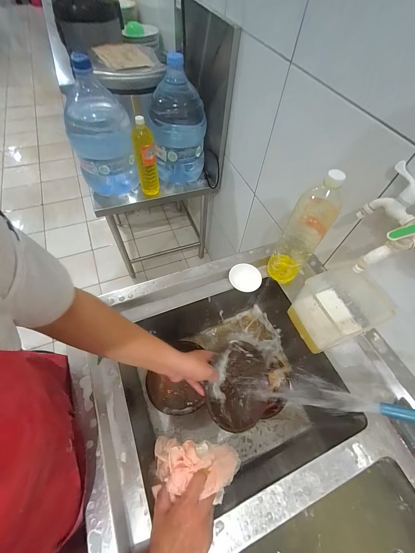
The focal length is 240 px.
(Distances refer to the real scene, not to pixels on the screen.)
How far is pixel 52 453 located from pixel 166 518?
0.750ft

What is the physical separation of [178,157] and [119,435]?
98.6 cm

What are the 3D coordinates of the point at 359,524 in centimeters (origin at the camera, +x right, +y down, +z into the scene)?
(29.9, 49.0, 46.8)

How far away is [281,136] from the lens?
0.800 m

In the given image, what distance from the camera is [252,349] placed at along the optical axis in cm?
61.7

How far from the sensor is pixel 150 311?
0.598 metres

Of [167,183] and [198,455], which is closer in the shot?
[198,455]

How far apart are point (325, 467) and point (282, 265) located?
43.5cm

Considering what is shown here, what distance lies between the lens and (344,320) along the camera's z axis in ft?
1.879

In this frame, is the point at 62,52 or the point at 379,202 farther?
the point at 62,52

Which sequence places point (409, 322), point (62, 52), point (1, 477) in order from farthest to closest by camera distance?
point (62, 52)
point (409, 322)
point (1, 477)

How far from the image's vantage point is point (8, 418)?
213 millimetres

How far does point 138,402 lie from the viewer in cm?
73.5

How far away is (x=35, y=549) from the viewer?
0.937 feet

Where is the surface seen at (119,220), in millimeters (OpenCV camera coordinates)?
(-678, -435, 1836)

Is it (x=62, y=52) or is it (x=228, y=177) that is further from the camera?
(x=62, y=52)

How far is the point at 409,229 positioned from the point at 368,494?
0.536 meters

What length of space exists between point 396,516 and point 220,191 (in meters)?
1.250

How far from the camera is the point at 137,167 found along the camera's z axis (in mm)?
1010

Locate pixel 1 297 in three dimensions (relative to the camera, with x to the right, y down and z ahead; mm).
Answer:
(-192, 20, 221)

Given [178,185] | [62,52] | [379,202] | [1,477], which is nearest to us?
[1,477]

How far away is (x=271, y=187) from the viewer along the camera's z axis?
0.979 meters

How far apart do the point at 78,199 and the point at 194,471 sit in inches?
80.47
